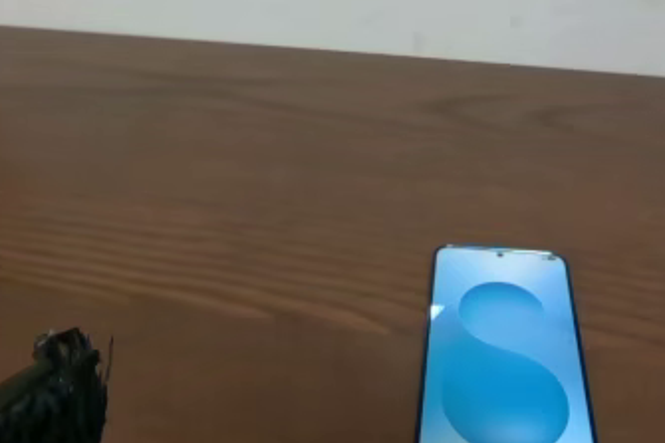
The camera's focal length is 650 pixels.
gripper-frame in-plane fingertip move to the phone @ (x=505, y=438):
5.0 cm to the right, 14.8 cm down
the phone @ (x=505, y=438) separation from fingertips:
19.7 cm
